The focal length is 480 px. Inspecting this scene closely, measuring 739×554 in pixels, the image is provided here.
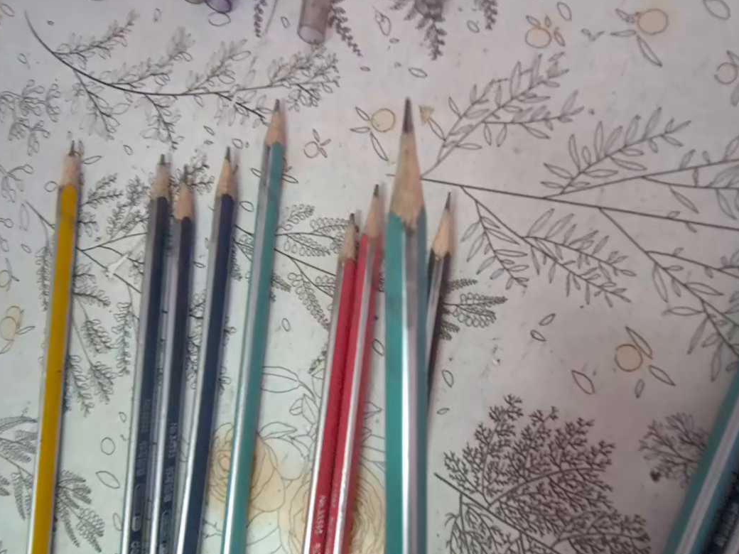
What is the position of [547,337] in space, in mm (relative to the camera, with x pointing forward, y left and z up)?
(140, -54, -17)

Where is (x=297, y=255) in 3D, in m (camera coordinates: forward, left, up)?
(0.173, 0.025, 0.006)

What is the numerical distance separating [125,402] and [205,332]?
0.148 feet

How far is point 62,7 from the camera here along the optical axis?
0.234m

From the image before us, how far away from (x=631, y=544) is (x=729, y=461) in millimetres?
33

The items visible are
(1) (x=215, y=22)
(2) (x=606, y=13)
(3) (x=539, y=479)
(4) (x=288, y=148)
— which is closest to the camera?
(3) (x=539, y=479)

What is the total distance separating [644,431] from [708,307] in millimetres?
38

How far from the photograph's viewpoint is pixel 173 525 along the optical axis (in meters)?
0.166

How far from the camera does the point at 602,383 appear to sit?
13.3 cm

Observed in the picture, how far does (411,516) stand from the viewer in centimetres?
8.6

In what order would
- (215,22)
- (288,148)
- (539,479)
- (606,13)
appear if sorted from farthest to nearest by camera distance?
(215,22)
(288,148)
(606,13)
(539,479)

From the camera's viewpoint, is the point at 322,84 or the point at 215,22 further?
the point at 215,22

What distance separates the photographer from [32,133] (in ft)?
0.741

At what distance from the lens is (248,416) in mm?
161

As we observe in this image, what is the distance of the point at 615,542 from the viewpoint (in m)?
0.123

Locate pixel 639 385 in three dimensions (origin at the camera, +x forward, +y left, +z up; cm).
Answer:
(13.0, -7.8, -2.9)

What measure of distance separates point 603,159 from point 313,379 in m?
0.114

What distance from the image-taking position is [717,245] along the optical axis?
5.16 inches

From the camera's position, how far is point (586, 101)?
151mm

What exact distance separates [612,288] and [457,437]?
0.062 m

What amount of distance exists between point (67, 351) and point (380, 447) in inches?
5.28

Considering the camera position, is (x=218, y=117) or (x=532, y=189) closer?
(x=532, y=189)

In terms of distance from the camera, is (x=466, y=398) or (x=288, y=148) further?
(x=288, y=148)
